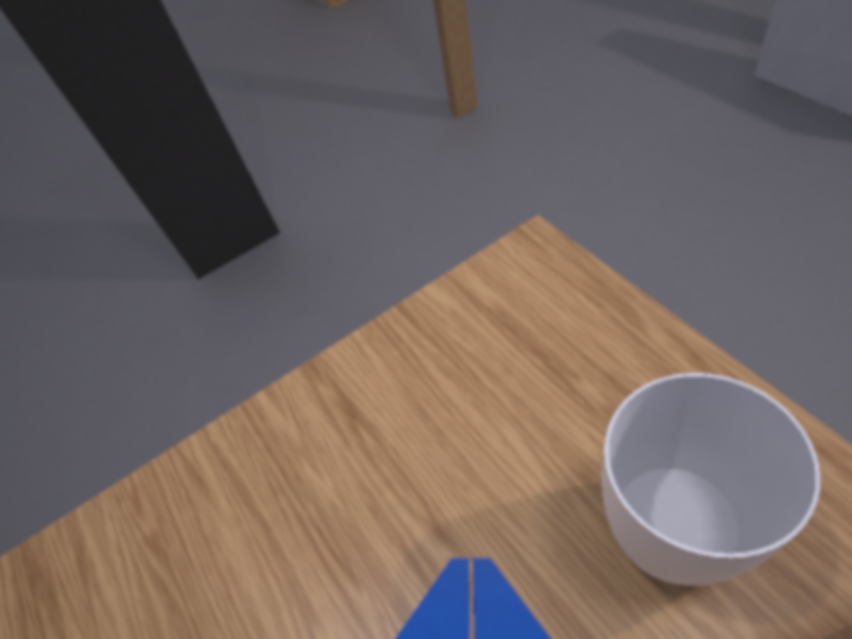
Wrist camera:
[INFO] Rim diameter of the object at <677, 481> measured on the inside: 69 mm
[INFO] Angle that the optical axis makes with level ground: 49 deg
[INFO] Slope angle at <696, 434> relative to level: 82 deg
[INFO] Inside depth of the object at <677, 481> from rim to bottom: 68 mm
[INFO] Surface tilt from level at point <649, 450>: 78 deg
